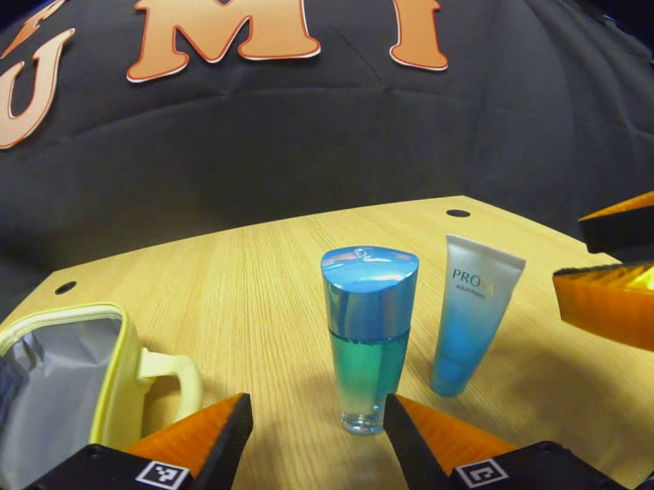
Input: How far from pixel (336,234) is pixel (202,270) (meters)? Tell me briefly.
Output: The distance is about 0.26 metres.
Input: How far from pixel (163,317) is pixel (445,292) (meters)? Tell me briefly.
Output: The distance is about 0.36 metres.
Input: How far from pixel (456,268) is pixel (485,346) (meters)? Tell me briefly.
Output: The distance is about 0.07 metres.
Input: Work out which of pixel (485,346) and pixel (189,249) is closer to the camera. Tell me briefly.
Output: That's pixel (485,346).
Input: Please tell me whether pixel (445,292) or pixel (163,317) is farther from the camera. Tell me briefly.
Output: Pixel (163,317) is deeper.
Input: Does the gap between the lens and pixel (456,268) exceed 0.09 metres?
Output: yes
Input: Distance from camera: which is greater, pixel (202,270) or pixel (336,234)? Tell me briefly.
Output: Pixel (336,234), by depth.
